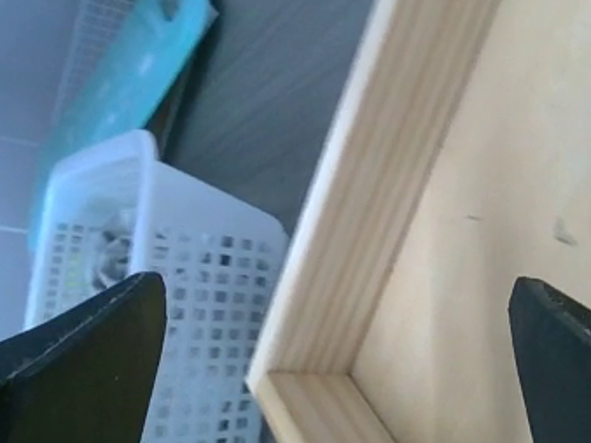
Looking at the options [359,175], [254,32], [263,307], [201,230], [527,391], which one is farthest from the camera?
[254,32]

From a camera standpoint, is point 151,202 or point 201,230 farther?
point 201,230

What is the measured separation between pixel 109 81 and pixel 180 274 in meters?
0.464

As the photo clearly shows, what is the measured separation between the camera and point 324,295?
12.51 inches

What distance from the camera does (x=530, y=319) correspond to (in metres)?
0.136

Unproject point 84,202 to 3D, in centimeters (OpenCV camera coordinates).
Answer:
(-19.0, -1.8, 63.6)

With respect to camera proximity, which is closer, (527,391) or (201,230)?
(527,391)

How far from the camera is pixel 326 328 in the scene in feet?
1.070

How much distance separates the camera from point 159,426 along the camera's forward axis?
0.358 m

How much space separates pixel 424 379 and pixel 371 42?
0.144 meters

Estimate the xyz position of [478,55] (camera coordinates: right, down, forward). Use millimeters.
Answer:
(79, -72, 290)

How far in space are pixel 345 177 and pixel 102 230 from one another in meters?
0.404

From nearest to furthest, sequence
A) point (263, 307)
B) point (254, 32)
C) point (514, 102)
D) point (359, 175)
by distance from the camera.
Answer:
point (514, 102)
point (359, 175)
point (263, 307)
point (254, 32)

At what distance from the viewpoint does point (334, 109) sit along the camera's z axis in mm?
410

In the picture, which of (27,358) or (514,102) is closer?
(27,358)

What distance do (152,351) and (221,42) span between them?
49.9 centimetres

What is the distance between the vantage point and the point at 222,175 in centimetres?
55.4

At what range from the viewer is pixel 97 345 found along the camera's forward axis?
11.5 cm

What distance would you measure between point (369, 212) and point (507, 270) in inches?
2.84

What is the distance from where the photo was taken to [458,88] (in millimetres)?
294

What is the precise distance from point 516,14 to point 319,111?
17.1 cm

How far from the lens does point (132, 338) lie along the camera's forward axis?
133 millimetres

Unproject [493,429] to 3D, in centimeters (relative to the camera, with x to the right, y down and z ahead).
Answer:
(7.5, 7.8, 25.3)
